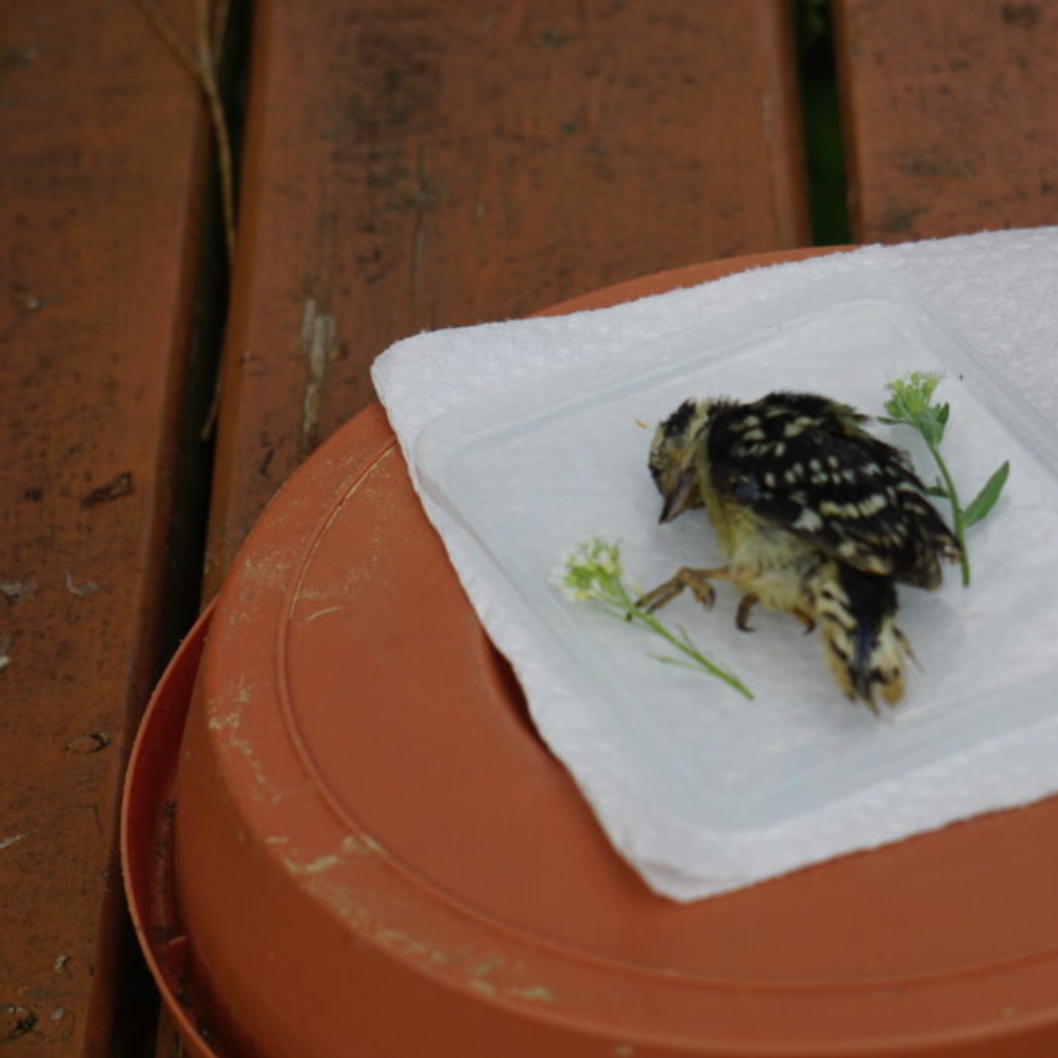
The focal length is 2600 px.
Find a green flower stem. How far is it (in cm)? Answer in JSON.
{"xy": [620, 603], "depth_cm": 57.8}
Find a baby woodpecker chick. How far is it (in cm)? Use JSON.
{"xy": [806, 524], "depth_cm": 56.9}
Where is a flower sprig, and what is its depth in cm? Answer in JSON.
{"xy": [931, 431], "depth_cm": 60.8}
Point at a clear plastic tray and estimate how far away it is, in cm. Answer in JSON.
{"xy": [801, 731], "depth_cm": 56.4}
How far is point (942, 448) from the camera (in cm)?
61.8
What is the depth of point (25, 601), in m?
0.725
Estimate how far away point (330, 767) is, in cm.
56.7
